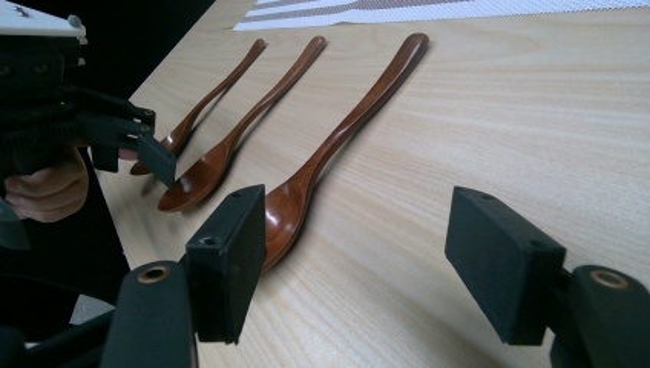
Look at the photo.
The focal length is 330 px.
**Could you estimate how far the point at 34,164 is from the camera?
Options: 11.2 cm | 23.4 cm | 5.4 cm**
23.4 cm

**Is the point at 152,236 at a shallower depth than the point at 400,259?
Options: No | Yes**
No

**What's the camera depth reading for the point at 552,213?
Options: 11.4 cm | 7.4 cm**
11.4 cm

**Depth reading at the point at 321,49?
Options: 41.9 cm | 11.3 cm | 17.5 cm | 27.1 cm**
27.1 cm

**please estimate depth for the point at 623,25
Options: 20.5 cm | 13.7 cm**
13.7 cm

**For this image, is the point at 39,85 less than 13 cm away from the camera?
Options: Yes | No**
No

